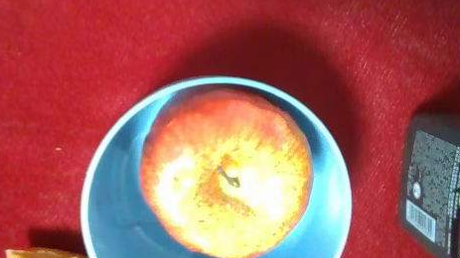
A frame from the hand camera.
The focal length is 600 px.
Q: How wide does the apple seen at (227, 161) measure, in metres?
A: approx. 0.070 m
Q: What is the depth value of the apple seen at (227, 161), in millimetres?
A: approx. 234 mm
